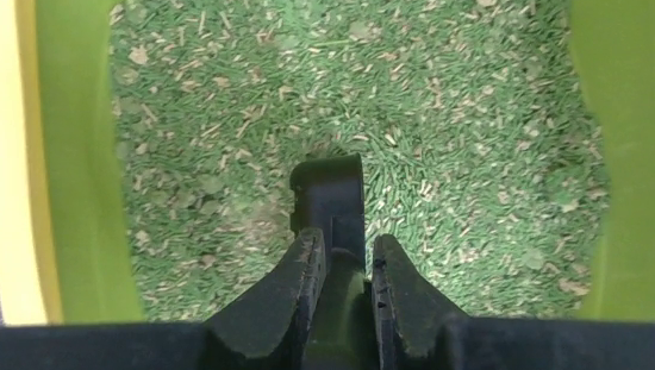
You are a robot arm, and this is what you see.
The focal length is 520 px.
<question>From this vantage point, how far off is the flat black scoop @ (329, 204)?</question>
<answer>18.4 cm</answer>
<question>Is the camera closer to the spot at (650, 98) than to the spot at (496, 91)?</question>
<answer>yes</answer>
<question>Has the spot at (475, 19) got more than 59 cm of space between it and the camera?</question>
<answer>no</answer>
